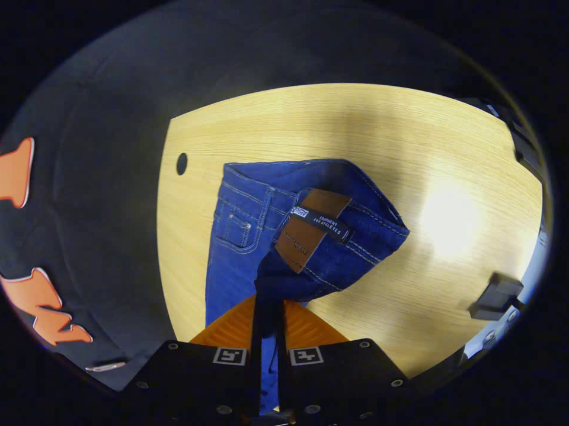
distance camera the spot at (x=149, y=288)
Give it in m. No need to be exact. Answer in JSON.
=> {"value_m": 0.47}
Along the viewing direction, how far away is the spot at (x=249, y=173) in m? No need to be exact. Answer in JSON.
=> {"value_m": 0.25}
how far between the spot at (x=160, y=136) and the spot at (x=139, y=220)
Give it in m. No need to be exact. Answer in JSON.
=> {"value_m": 0.27}
